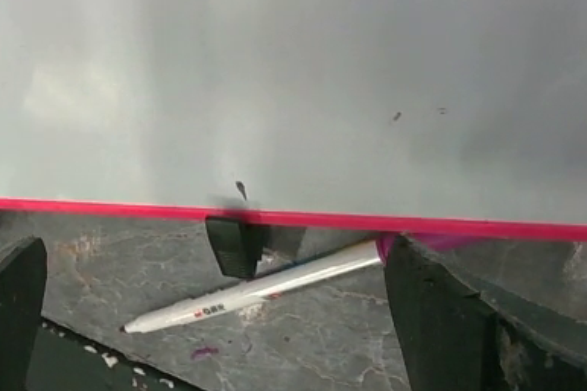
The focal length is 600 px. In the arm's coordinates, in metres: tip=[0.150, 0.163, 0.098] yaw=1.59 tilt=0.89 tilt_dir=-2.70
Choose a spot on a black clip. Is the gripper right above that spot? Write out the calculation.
Black clip: pixel (230, 242)
Spot straight below the gripper: (293, 220)
Gap right in the image ≈ -0.023 m
Gap up in the image ≈ -0.009 m
Image right, in the arm's axes = (cos(yaw), sin(yaw)) = (cos(1.59), sin(1.59)) = (-0.019, 1.000)
Image up, in the arm's axes = (-sin(yaw), cos(yaw)) = (-1.000, -0.019)
Move = gap right * image right + gap up * image up = -0.023 * (-0.019, 1.000) + (-0.009) * (-1.000, -0.019) = (0.009, -0.023) m
New position = tip + move = (0.150, 0.163) + (0.009, -0.023) = (0.159, 0.140) m
Length of the move = sqrt(0.009^2 + (-0.023)^2) = 0.025 m
Lined up (within 0.02 m)? 0.025 >= 0.02, so no
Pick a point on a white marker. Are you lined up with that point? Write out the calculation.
White marker: pixel (257, 291)
Spot straight below the gripper: (293, 220)
Gap right in the image ≈ -0.023 m
Gap up in the image ≈ -0.034 m
Image right, in the arm's axes = (cos(yaw), sin(yaw)) = (cos(1.59), sin(1.59)) = (-0.019, 1.000)
Image up, in the arm's axes = (-sin(yaw), cos(yaw)) = (-1.000, -0.019)
Move = gap right * image right + gap up * image up = -0.023 * (-0.019, 1.000) + (-0.034) * (-1.000, -0.019) = (0.034, -0.022) m
New position = tip + move = (0.150, 0.163) + (0.034, -0.022) = (0.184, 0.141) m
Length of the move = sqrt(0.034^2 + (-0.022)^2) = 0.040 m
Lined up (within 0.02 m)? 0.040 >= 0.02, so no
